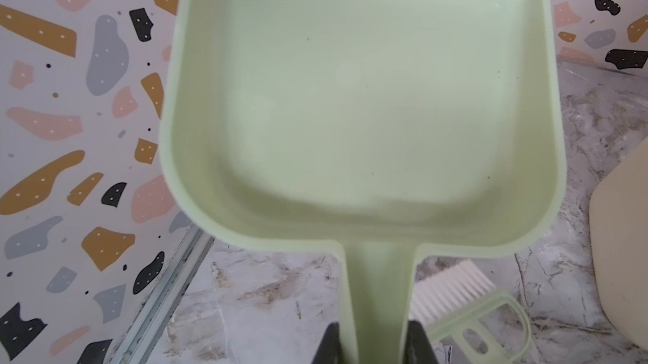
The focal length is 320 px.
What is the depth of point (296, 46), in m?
0.12
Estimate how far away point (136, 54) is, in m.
0.31
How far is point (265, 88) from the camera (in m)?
0.12
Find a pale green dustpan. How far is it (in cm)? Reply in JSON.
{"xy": [354, 85], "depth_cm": 12.5}
